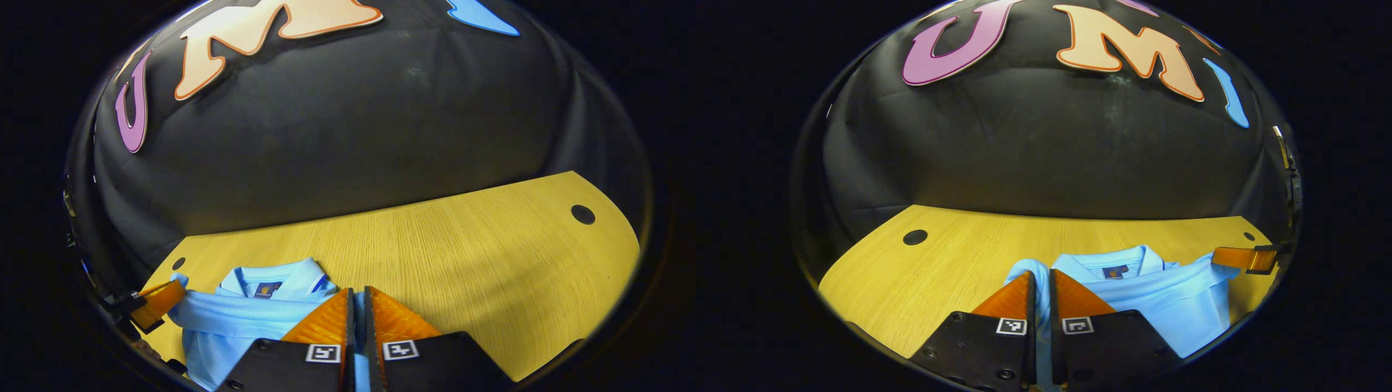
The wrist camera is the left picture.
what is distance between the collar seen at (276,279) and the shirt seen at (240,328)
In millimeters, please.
Somewhere around 105 mm.
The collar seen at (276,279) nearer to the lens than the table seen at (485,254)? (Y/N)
N
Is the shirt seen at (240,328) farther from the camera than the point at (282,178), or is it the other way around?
The point at (282,178) sits farther back.
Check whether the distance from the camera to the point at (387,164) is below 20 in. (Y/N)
Y
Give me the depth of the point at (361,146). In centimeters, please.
26 cm, roughly.
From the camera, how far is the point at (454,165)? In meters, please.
Estimated at 0.27 m.
